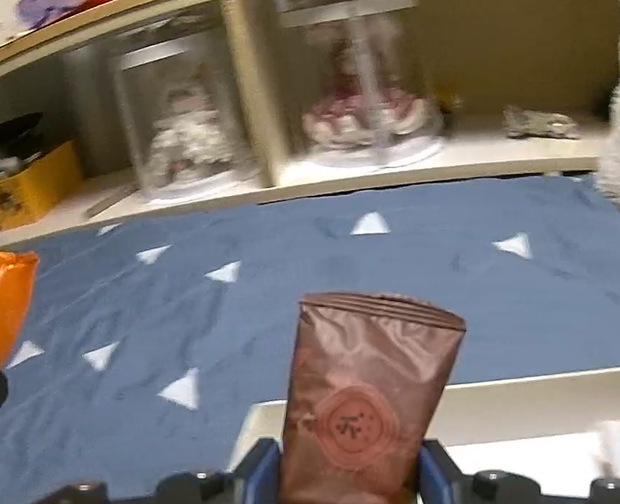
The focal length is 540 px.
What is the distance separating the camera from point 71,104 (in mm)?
953

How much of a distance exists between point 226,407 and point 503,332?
22.6 cm

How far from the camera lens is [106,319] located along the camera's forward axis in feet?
1.680

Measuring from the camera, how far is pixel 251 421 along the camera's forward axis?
1.069 ft

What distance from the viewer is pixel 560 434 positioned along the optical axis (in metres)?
0.309

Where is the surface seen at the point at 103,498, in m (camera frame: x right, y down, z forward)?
(-0.037, 0.042, 0.082)

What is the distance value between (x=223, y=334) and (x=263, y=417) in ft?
0.469

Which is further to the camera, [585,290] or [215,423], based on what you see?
[585,290]

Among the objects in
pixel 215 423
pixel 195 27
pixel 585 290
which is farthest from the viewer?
pixel 195 27

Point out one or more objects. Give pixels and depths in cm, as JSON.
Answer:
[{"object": "brown snack packet", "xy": [361, 408], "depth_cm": 13.3}]

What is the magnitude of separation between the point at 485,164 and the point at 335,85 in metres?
0.227

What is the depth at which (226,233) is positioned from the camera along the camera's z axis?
0.610 m

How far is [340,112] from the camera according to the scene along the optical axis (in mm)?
677

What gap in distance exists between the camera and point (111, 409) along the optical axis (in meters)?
0.409

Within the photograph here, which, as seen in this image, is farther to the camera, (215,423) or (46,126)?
(46,126)

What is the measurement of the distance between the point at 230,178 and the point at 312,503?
62.6cm

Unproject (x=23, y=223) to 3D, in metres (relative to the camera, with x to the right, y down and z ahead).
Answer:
(-0.486, -0.063, 0.818)

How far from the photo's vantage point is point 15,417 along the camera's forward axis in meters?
0.415
